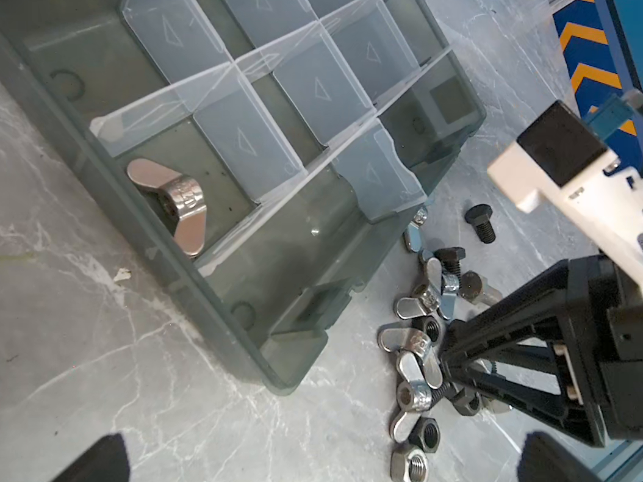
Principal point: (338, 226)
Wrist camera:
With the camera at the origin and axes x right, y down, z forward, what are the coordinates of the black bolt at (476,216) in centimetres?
(14.2, -0.6, 38.5)
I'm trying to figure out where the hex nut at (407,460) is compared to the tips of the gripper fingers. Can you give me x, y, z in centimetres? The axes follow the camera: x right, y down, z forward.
(5.4, 9.2, 17.1)
